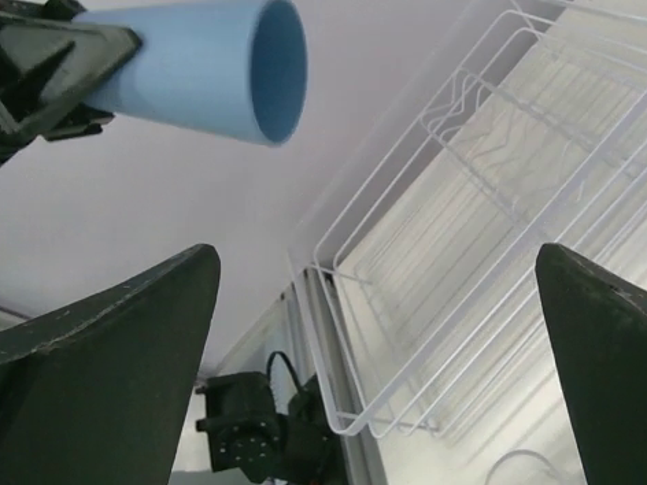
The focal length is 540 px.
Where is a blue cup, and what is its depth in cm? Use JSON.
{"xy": [218, 67], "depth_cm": 28.0}
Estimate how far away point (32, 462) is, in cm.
7.1
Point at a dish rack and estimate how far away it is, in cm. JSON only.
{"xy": [553, 117], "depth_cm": 59.4}
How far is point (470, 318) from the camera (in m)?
0.54
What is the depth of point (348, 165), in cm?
77.8
